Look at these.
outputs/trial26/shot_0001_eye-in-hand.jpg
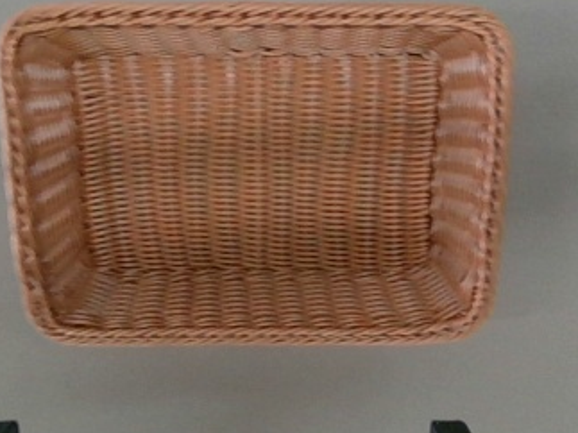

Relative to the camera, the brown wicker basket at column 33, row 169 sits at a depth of 470 millimeters.
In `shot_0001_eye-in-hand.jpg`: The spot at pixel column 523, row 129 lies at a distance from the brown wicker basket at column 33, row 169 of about 361 millimeters.
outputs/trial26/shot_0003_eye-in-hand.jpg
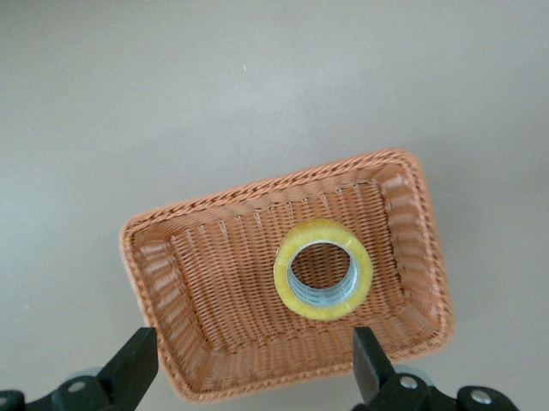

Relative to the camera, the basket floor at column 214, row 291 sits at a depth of 433 millimeters.
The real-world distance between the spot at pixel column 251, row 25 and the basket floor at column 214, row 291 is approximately 330 millimeters.
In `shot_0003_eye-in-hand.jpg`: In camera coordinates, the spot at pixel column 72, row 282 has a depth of 439 millimeters.
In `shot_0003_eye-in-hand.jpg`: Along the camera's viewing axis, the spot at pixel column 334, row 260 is 423 millimeters out.
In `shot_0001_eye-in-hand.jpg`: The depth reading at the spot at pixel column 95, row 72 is 500 millimeters.
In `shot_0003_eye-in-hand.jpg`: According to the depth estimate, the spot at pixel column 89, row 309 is 444 millimeters from the camera.
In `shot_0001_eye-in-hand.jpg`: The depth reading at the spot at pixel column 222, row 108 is 514 millimeters.
